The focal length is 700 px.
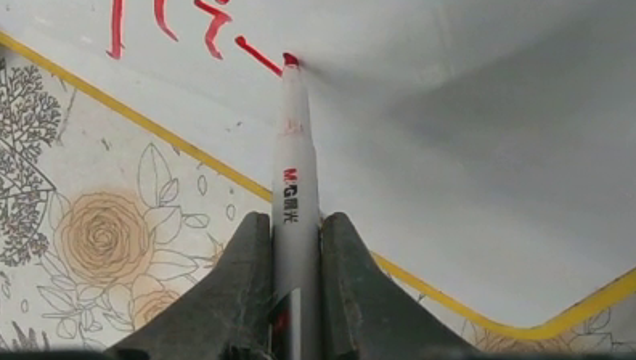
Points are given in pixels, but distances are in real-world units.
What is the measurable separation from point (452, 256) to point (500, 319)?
32mm

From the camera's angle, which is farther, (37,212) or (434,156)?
(37,212)

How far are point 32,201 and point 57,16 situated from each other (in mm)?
92

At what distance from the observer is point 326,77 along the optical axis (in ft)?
0.61

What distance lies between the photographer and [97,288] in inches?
11.28

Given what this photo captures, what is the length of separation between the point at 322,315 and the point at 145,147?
7.13 inches

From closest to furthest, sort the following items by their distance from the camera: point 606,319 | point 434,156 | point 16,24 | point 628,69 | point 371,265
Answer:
point 371,265
point 628,69
point 434,156
point 16,24
point 606,319

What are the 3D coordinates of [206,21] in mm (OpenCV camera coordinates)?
(-31, -44, 191)

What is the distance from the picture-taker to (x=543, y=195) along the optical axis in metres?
0.18

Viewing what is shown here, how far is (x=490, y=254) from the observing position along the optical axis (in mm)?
211

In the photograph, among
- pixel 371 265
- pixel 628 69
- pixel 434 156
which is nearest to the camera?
pixel 371 265

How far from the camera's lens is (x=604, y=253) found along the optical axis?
0.19 meters

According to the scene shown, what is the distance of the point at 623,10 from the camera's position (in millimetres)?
131

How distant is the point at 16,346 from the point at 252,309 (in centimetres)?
23.8

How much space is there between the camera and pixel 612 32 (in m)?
0.14

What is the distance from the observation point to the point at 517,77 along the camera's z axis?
0.509 feet

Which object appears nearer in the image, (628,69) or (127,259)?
(628,69)

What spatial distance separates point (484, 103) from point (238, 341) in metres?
0.10

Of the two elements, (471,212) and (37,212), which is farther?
(37,212)

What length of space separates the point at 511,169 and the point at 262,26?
0.244 ft

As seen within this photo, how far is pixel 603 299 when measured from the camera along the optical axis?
20.2cm

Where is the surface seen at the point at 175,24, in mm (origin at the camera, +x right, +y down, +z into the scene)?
(-41, -45, 199)

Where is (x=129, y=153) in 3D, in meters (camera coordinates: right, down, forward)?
(-0.076, -0.011, 0.276)
